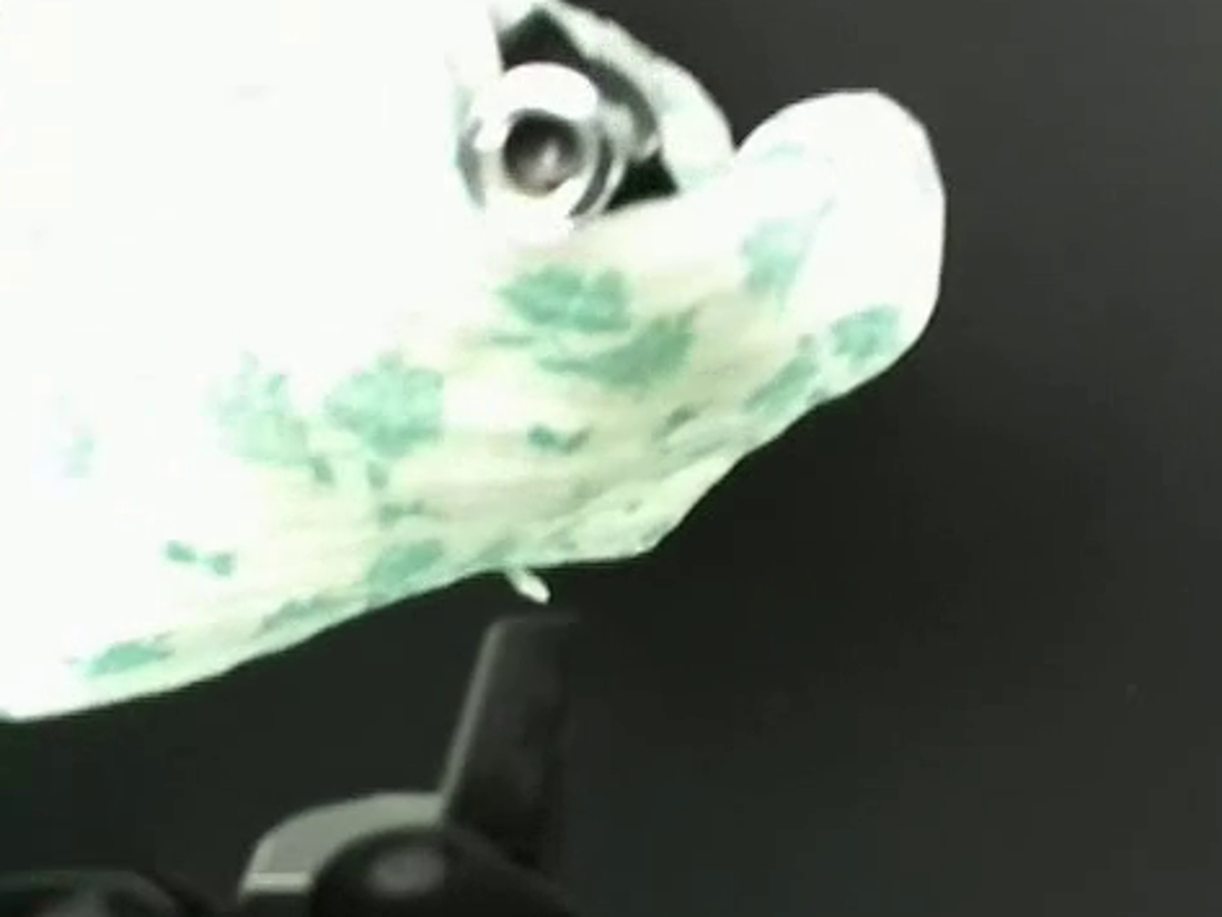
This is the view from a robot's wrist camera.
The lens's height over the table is 361 millimetres.
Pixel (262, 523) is 170 millimetres above the table.
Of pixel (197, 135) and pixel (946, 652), pixel (197, 135) is higher.
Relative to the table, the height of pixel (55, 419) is 177 millimetres.
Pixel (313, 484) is 169 millimetres above the table.
